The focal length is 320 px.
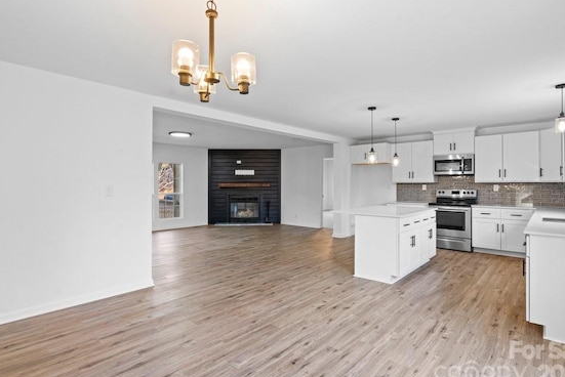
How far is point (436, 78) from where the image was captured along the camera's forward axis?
3282 mm

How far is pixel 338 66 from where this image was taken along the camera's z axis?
2.97 meters

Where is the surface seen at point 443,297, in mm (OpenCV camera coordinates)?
(1829, 1235, 3584)

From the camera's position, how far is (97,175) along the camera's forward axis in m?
3.55

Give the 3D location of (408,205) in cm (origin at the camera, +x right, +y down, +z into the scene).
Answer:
(252, 33, 627)

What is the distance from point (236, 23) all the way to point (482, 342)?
314 cm

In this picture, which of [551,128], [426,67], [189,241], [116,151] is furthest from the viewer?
[189,241]

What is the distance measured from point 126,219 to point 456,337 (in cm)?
362

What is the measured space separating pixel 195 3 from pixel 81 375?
2595mm

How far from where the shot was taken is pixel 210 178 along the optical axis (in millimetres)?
9883

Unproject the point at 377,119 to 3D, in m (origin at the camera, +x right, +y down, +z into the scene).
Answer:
(1.65, -1.20, 5.39)

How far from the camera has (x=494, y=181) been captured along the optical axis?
5763mm

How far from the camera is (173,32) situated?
234 centimetres

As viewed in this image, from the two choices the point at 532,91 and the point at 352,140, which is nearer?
the point at 532,91

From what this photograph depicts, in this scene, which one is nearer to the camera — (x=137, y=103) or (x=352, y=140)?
(x=137, y=103)

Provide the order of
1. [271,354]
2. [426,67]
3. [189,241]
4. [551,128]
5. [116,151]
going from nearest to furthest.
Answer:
[271,354] < [426,67] < [116,151] < [551,128] < [189,241]

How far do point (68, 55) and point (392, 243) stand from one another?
403 cm

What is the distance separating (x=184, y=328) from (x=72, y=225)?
166 cm

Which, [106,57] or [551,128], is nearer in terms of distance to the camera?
[106,57]

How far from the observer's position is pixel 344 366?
2284mm

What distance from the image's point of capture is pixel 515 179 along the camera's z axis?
5509 millimetres

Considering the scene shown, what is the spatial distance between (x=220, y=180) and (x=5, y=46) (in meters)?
7.35

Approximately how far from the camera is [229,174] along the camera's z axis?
32.5ft
